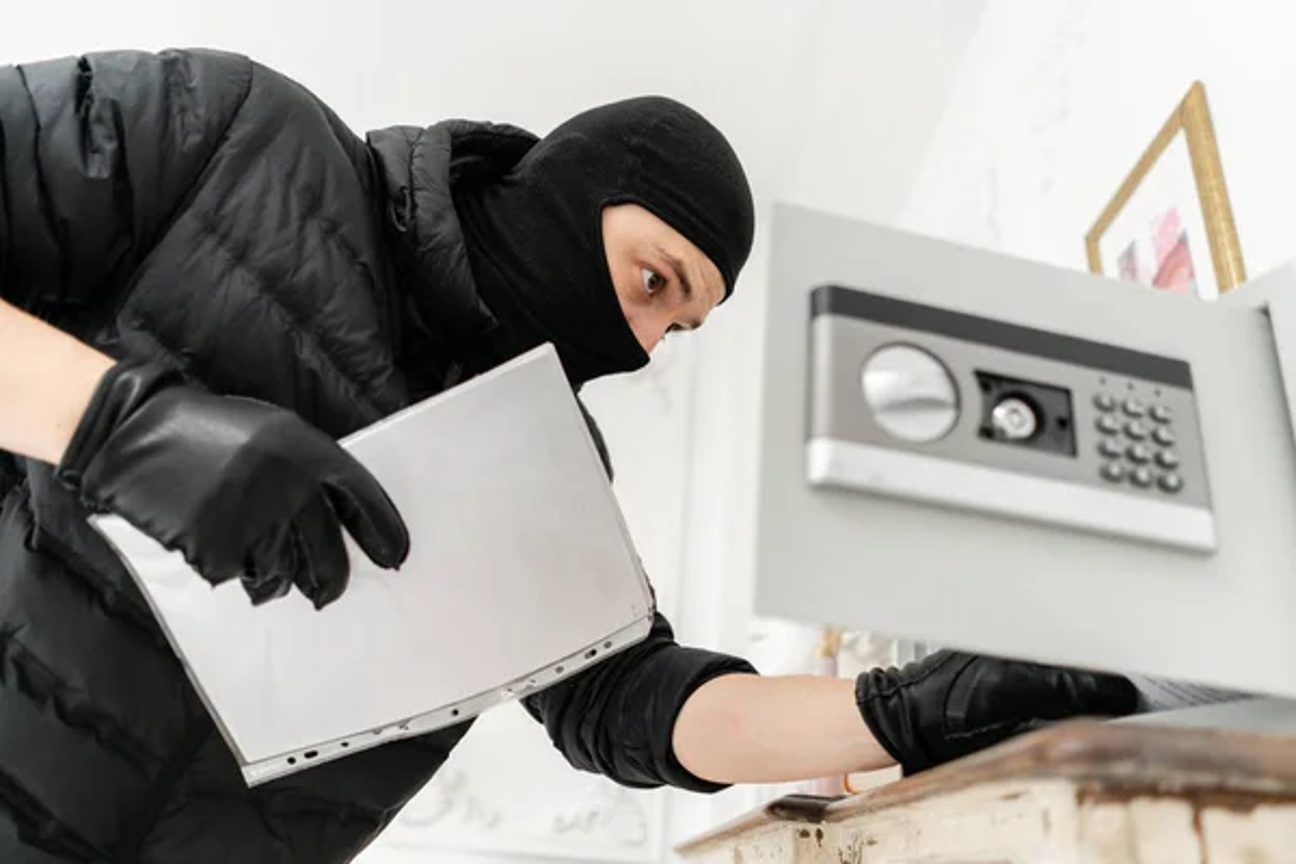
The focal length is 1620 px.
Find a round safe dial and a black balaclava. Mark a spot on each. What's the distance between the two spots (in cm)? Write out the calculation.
Round safe dial: at (910, 394), depth ≈ 84.3 cm
Black balaclava: at (569, 225), depth ≈ 127.3 cm
Gap across the image ≈ 24.4 cm
Depth gap = 127.3 − 84.3 = 43.0 cm
Total distance = √(gap across the image² + depth gap²) = √(24.4² + 43.0²) = 49.4 cm
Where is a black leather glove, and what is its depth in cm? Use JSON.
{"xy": [232, 484], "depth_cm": 89.0}
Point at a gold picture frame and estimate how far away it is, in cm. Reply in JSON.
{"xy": [1176, 204], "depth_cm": 139.2}
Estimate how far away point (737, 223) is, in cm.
130.3
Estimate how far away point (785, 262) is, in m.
0.858
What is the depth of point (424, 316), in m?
1.172
